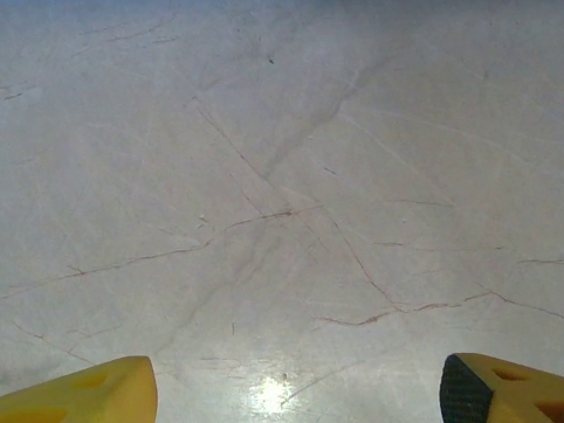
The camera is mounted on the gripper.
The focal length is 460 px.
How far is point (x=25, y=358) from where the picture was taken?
Point (x=25, y=358) sits about 216 millimetres away.
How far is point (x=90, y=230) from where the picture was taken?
Point (x=90, y=230) sits about 199 millimetres away.
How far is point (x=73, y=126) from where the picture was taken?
Point (x=73, y=126) sits about 192 millimetres away.
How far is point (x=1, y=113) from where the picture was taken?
Point (x=1, y=113) sits about 197 millimetres away.
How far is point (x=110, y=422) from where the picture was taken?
Point (x=110, y=422) sits about 73 millimetres away.
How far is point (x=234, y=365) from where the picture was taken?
Point (x=234, y=365) sits about 197 millimetres away.
